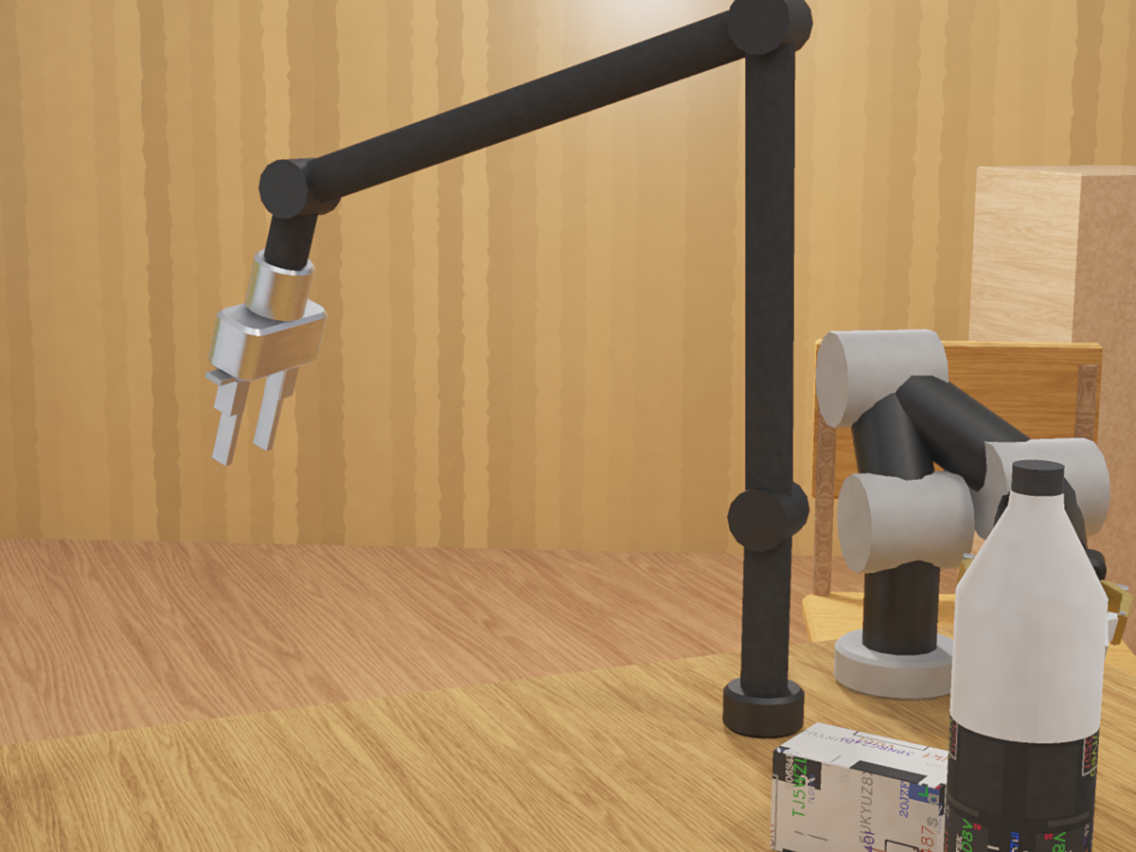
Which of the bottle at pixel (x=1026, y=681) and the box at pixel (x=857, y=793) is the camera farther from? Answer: the box
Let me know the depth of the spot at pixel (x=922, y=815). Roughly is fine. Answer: around 1.2 m
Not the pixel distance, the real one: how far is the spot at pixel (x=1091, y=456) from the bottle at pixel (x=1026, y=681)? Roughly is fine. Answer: around 0.6 m
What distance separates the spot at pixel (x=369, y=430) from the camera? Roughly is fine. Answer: around 4.8 m
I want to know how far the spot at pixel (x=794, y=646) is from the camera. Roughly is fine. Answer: around 1.7 m
